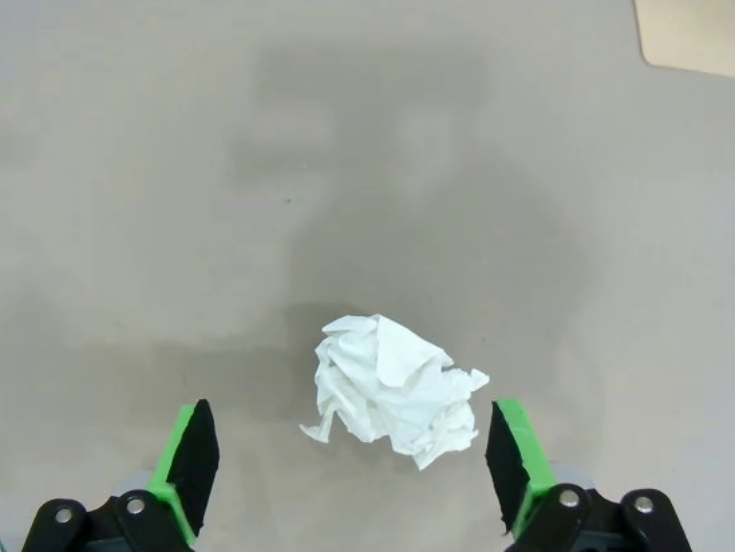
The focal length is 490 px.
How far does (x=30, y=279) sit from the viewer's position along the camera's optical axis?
166mm

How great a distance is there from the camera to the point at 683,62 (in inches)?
6.23

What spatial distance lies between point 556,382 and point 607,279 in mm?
46

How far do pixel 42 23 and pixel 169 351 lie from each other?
0.143 metres

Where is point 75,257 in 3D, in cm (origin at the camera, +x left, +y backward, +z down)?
(11.3, -16.5, -0.7)

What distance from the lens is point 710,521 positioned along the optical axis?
0.215 meters

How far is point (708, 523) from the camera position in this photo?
0.706ft

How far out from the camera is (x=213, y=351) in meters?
0.176

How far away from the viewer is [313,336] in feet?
0.578

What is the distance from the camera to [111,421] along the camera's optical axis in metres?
0.181

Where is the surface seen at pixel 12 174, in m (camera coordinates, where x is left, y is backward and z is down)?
(0.142, -0.156, -0.041)

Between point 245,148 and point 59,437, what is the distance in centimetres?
15.4

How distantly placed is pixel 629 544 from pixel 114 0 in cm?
22.6

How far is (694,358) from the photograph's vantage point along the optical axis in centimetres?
18.7

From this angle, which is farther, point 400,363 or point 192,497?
point 400,363

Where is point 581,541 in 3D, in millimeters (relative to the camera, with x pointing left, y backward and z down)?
(-44, -84, 55)

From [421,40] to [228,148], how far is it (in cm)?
7.6

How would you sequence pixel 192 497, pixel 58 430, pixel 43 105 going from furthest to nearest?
pixel 58 430, pixel 43 105, pixel 192 497

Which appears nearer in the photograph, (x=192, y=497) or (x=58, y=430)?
(x=192, y=497)

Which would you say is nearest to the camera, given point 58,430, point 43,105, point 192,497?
point 192,497

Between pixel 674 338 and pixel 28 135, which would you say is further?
pixel 674 338

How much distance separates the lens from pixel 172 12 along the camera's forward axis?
0.485 ft

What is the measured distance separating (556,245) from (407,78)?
3.20 inches
